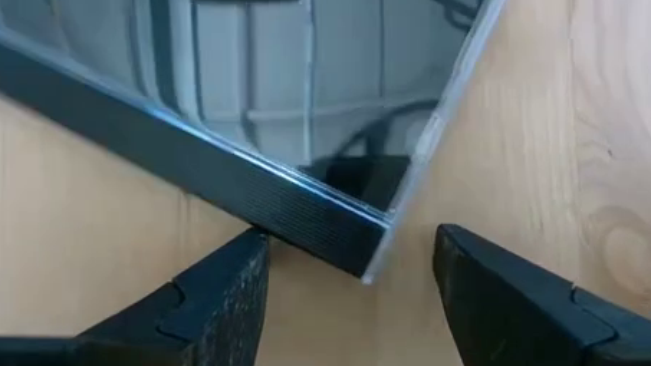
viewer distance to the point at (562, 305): 0.068 m.
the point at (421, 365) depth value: 0.111 m.
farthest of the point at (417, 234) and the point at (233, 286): The point at (417, 234).
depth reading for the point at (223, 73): 0.108 m.
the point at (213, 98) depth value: 0.108 m.
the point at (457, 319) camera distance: 0.093 m.
